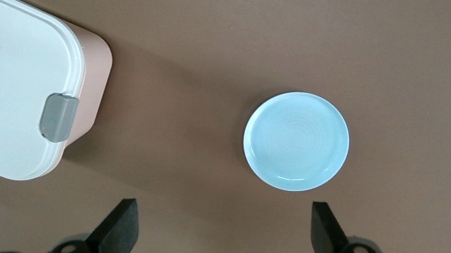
Check whether the box at (x=30, y=106) sits less than 140 mm away from the jaw tips.
A: Yes
B: No
B: No
Along the line the hand is pointing, how far ahead of the fingertips does the blue plate at (x=297, y=141) lie?
A: 2318 mm
B: 1255 mm
C: 679 mm
D: 368 mm
D: 368 mm
In the left-right direction, how far is the blue plate at (x=297, y=141) from the fingers?
A: right 106 mm
B: left 106 mm
A: right 106 mm
